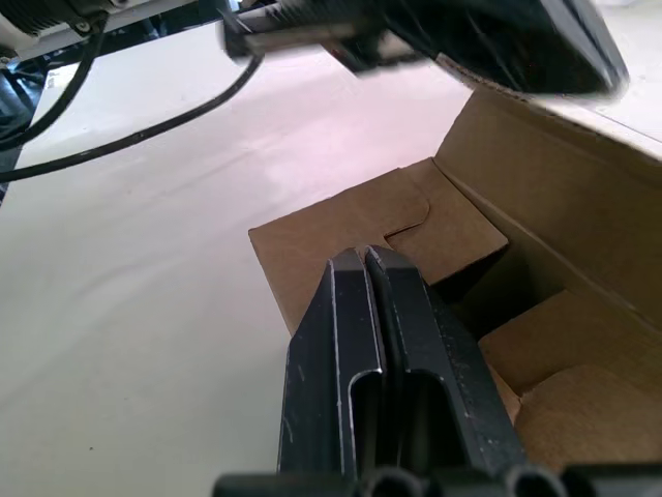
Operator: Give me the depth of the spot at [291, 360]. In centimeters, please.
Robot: I'd say 6.7 centimeters.
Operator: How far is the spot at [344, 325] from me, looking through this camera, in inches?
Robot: The camera is 2.6 inches from the spot at [344, 325].
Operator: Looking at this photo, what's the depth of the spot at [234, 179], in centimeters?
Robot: It's about 25.7 centimeters away.
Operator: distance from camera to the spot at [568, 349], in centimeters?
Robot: The depth is 8.2 centimeters.
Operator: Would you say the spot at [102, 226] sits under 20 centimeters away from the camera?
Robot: No.
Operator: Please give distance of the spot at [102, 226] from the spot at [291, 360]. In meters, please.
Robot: Just about 0.219 meters.
